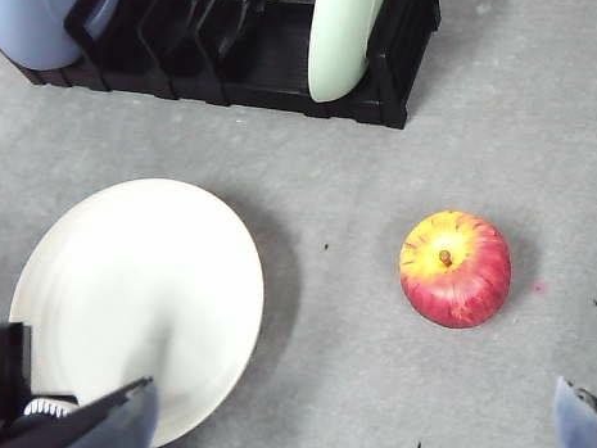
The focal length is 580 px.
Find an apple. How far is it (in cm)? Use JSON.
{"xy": [456, 268], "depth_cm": 34.6}
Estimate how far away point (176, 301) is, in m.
0.450
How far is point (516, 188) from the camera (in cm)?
42.7
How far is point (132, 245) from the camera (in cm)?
47.6
